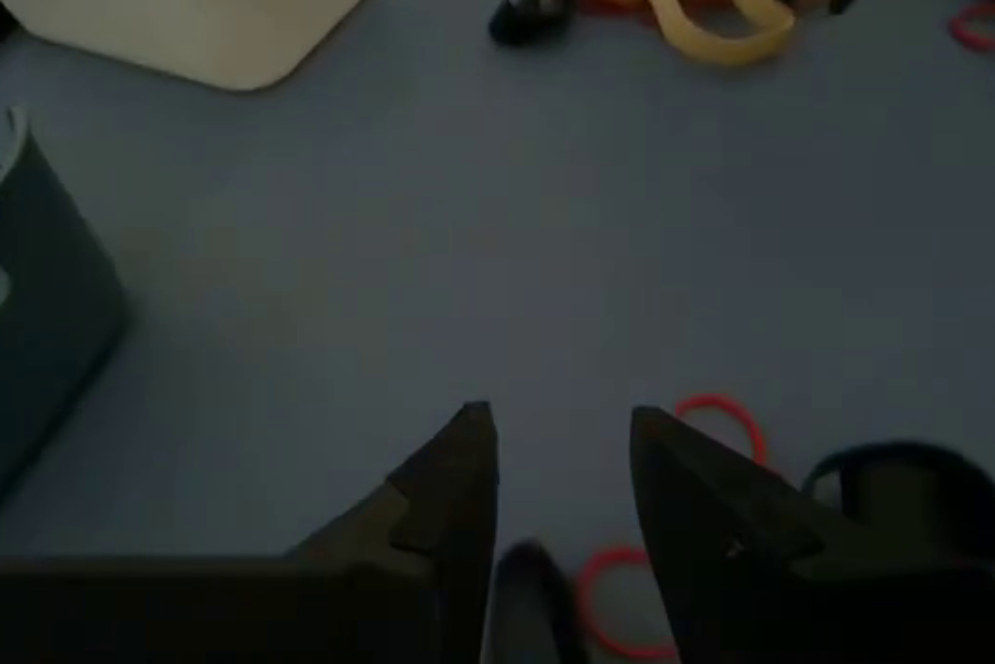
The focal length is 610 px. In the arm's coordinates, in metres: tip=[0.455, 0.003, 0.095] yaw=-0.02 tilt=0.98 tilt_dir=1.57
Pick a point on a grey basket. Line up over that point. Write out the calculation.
Grey basket: at (14, 309)
Going straight down, the gripper lands at: (557, 564)
Error right in the image ≈ -0.161 m
Error up in the image ≈ 0.062 m
Image right, in the arm's axes = (cos(yaw), sin(yaw)) = (cos(-0.02), sin(-0.02)) = (1.000, -0.020)
Image up, in the arm's axes = (-sin(yaw), cos(yaw)) = (0.020, 1.000)
Move = error right × image right + error up × image up = -0.161 × (1.000, -0.020) + 0.062 × (0.020, 1.000) = (-0.160, 0.065) m
Goal = tip + move = (0.455, 0.003) + (-0.160, 0.065) = (0.295, 0.068) m
Distance to move = √((-0.160)² + 0.065²) = 0.173 m
Lined up already (within 0.02 m)? 0.173 ≥ 0.02, so no
